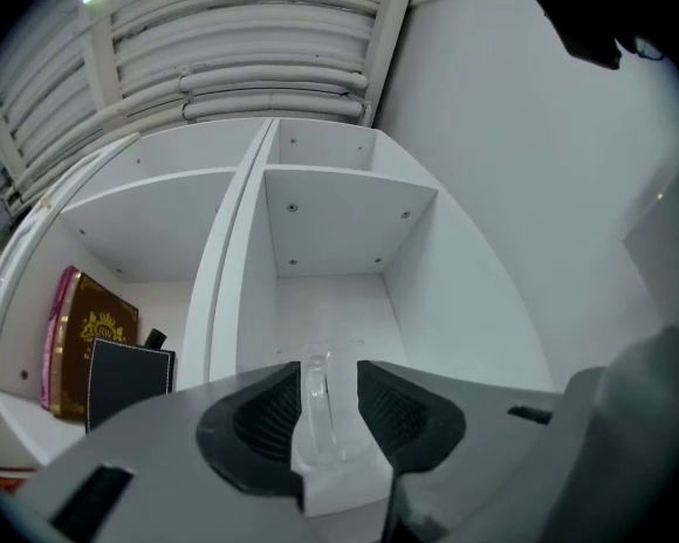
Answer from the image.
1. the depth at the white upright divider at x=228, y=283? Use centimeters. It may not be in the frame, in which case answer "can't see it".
Its depth is about 10.1 cm.
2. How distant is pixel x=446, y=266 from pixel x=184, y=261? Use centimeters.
Roughly 46.6 cm in a straight line.
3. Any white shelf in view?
Yes.
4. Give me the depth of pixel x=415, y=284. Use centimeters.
Approximately 32.7 cm.
